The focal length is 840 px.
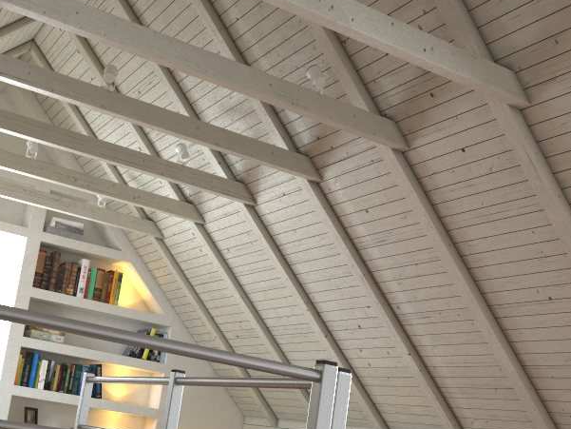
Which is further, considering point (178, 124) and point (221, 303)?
point (221, 303)

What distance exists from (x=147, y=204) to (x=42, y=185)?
3.99 feet

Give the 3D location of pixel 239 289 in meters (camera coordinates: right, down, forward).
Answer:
(-0.27, 0.45, 4.98)

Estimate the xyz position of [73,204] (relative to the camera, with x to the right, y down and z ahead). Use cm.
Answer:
(-130, -7, 509)

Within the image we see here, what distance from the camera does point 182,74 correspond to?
13.9 feet

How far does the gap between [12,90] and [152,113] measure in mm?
2557

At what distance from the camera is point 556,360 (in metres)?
3.42

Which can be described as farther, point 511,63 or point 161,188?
point 161,188

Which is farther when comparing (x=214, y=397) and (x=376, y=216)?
(x=214, y=397)

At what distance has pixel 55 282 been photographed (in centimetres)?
552

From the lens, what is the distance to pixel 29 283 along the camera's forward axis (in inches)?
212

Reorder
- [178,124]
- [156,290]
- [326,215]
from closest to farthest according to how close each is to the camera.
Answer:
1. [178,124]
2. [326,215]
3. [156,290]

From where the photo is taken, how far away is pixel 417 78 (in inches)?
124

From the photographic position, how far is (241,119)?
407cm

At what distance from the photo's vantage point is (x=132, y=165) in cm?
404

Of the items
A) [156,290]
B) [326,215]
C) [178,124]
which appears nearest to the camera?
[178,124]

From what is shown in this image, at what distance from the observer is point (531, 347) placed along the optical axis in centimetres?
348

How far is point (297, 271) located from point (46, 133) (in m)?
1.48

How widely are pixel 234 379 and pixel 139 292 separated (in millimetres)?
4121

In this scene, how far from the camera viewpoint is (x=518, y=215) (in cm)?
317

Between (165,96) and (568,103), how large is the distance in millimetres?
2280

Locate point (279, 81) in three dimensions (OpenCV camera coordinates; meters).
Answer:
(-0.02, -0.48, 3.10)

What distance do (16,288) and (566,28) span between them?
3887mm
